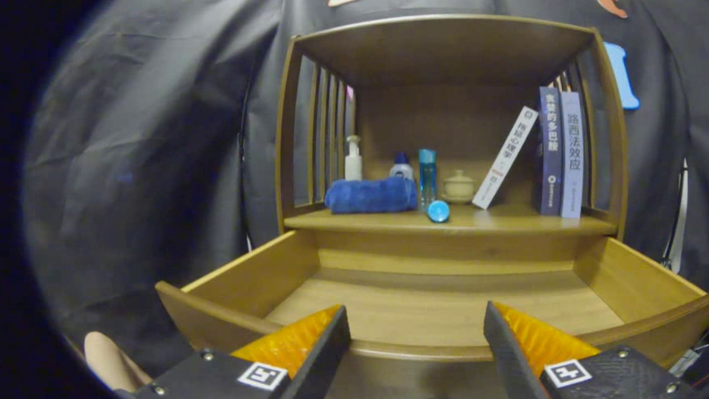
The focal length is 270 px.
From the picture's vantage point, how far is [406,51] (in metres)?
0.471

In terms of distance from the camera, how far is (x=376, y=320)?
31.7 centimetres

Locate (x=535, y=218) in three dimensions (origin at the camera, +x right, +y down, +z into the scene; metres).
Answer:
(0.288, 0.034, 0.358)

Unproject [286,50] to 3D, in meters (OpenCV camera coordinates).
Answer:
(-0.278, -0.591, 0.784)

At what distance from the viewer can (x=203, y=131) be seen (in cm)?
66.1

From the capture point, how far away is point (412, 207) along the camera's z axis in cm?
49.4

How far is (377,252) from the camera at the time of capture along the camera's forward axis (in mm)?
461

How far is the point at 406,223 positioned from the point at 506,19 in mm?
423

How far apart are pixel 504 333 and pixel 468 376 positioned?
0.054m

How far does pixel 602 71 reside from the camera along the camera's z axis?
24.0 centimetres

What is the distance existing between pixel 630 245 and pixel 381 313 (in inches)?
32.95

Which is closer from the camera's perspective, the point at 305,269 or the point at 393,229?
the point at 393,229

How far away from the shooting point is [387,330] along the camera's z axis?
0.951 ft

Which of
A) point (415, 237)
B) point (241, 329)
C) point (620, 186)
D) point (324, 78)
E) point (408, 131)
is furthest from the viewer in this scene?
point (408, 131)

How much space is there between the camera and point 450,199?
566 millimetres

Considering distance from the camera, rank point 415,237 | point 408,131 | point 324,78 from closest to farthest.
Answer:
point 415,237 → point 324,78 → point 408,131

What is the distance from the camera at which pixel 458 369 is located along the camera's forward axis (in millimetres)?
115

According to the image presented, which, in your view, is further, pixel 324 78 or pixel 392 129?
pixel 392 129

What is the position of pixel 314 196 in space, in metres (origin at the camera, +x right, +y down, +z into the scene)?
(-0.082, -0.007, 0.535)

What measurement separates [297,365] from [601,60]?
556mm

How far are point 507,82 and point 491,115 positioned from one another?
119 mm

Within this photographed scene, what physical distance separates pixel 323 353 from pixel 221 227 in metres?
0.748

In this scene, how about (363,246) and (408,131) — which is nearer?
(363,246)
